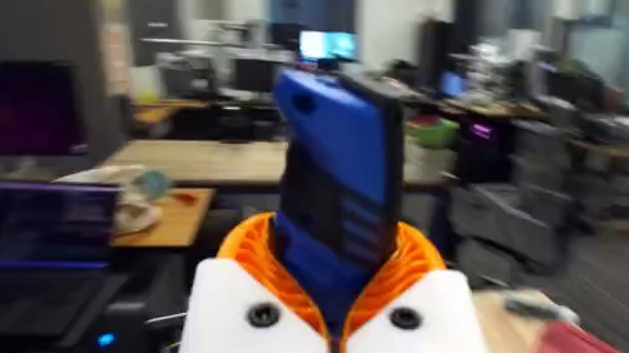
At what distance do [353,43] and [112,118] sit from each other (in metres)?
3.01

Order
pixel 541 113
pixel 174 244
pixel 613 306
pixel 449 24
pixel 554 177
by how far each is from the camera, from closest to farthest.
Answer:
pixel 174 244, pixel 554 177, pixel 613 306, pixel 541 113, pixel 449 24

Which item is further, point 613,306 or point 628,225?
point 628,225

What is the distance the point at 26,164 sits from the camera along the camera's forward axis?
180.8 centimetres

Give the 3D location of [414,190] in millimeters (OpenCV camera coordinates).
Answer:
(408, 59, 1866)

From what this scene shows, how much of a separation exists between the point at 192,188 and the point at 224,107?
132.2 centimetres

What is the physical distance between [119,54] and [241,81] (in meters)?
1.41

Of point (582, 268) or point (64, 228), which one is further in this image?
point (582, 268)

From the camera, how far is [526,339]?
82.8 cm

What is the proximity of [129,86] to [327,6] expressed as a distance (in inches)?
104.04

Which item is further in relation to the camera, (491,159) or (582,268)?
(491,159)

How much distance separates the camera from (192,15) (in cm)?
419.2

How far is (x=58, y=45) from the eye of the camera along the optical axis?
7.735 ft

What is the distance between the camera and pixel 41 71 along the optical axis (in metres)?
1.48

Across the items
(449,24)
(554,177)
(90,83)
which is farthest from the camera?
(449,24)

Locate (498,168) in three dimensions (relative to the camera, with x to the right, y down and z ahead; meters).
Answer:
(1.144, -0.051, 2.832)

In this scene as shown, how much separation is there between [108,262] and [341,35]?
4.29 meters

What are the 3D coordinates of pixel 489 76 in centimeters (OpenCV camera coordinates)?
(136.6, -77.9, 356.8)

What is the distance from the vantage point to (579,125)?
2754 mm

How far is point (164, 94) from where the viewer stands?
368.4 centimetres

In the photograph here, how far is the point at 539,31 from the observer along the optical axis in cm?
412.0

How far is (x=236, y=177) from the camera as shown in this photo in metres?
1.89

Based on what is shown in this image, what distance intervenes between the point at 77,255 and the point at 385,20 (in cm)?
447.9
